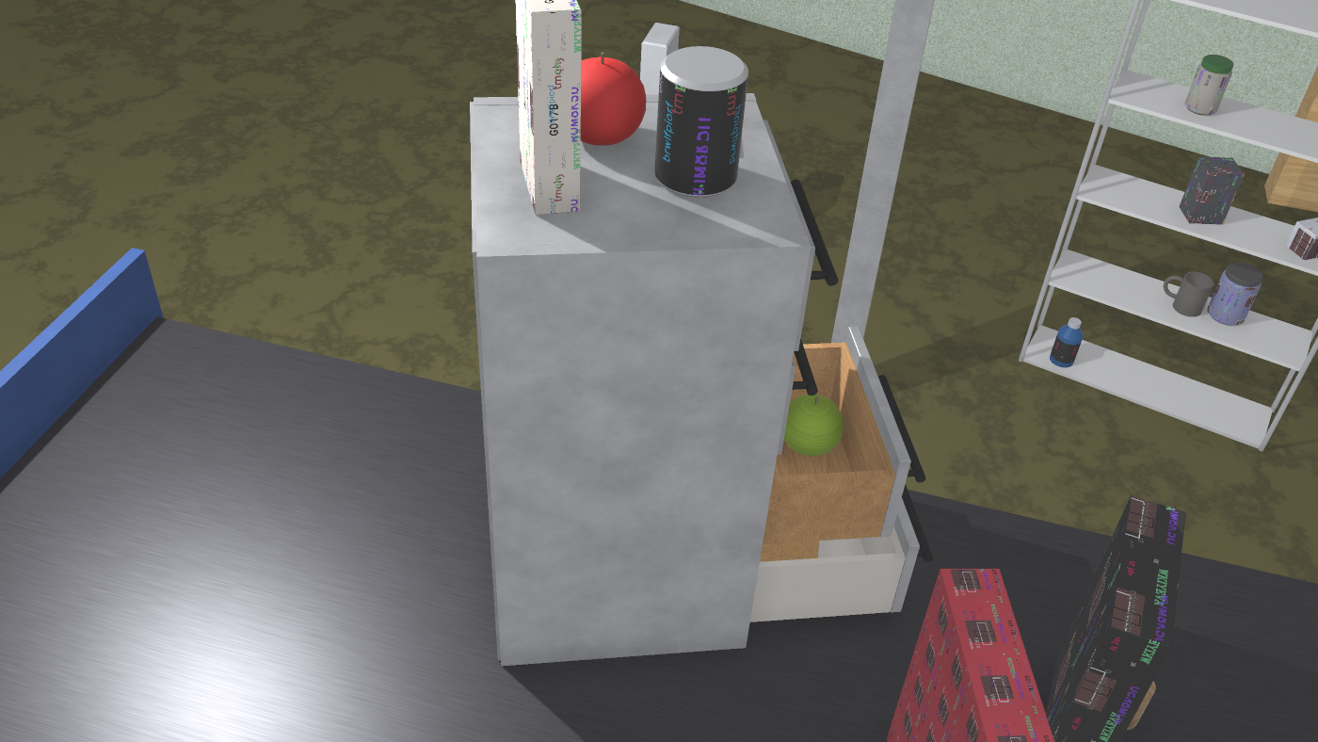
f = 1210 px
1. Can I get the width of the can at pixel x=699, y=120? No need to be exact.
roughly 7 cm
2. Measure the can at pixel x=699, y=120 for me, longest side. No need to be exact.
close to 13 cm
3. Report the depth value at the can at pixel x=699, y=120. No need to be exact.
Maybe 101 cm.
